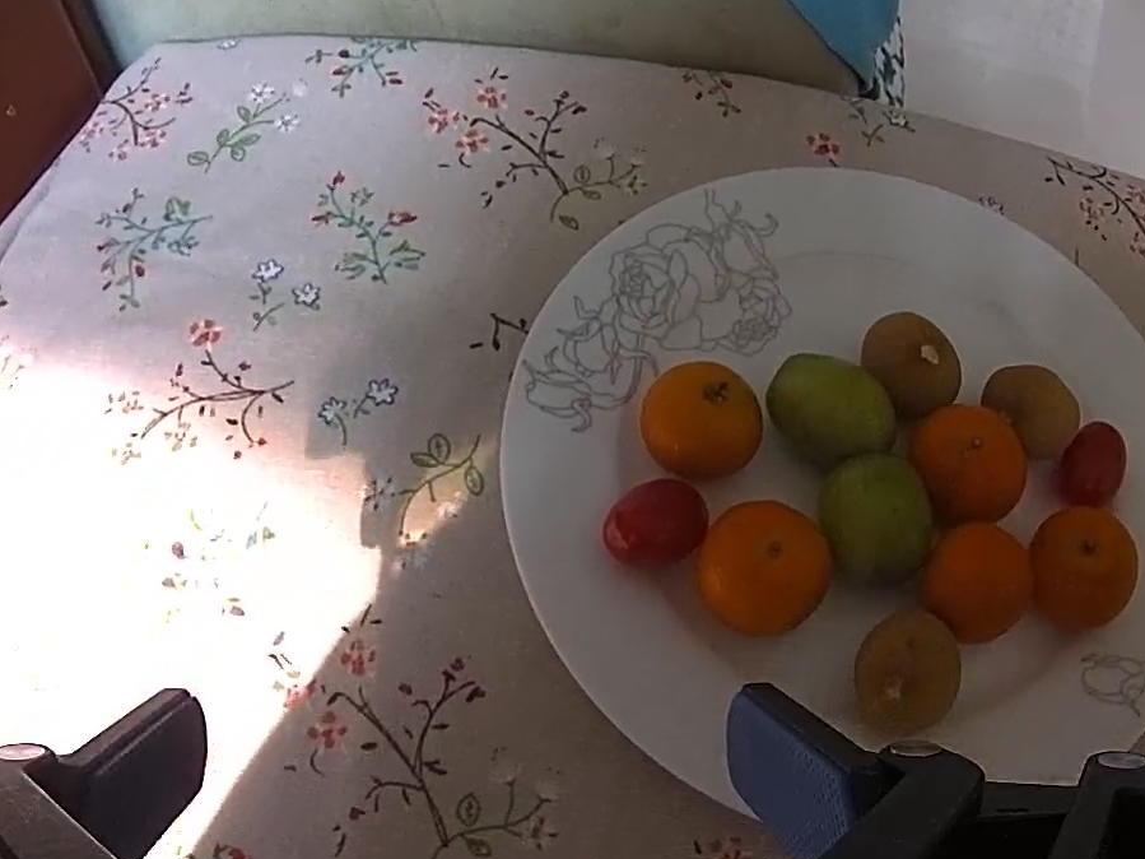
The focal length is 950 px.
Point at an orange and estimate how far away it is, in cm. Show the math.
Pixel: (760, 566)
Opposite edges: (733, 627), (794, 510)
Apparent size = √((794 - 733)² + (627 - 510)²) = 132 px
Real size ≈ 3.1 cm
Distance from the camera = focal length × real size / apparent size = 950 × 3.1 / 132 = 22.3 cm
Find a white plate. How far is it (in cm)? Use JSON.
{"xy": [746, 272], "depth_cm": 27.6}
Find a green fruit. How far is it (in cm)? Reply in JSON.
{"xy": [824, 404], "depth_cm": 23.1}
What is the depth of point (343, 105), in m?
0.335
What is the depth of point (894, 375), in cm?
23.5
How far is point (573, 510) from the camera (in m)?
0.243
